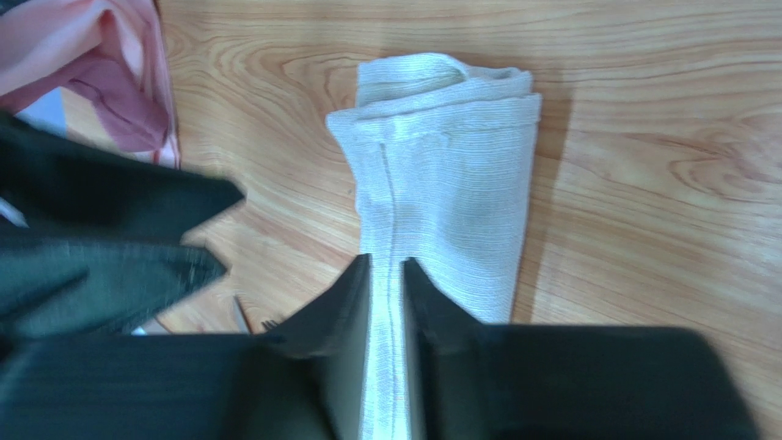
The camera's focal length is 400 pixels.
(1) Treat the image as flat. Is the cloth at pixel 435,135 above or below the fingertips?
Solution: Above
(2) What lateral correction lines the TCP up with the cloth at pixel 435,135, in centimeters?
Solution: Right 2.1 centimeters
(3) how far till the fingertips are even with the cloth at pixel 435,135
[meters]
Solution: 0.046 meters
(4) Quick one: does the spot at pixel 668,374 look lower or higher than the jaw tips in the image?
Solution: Lower
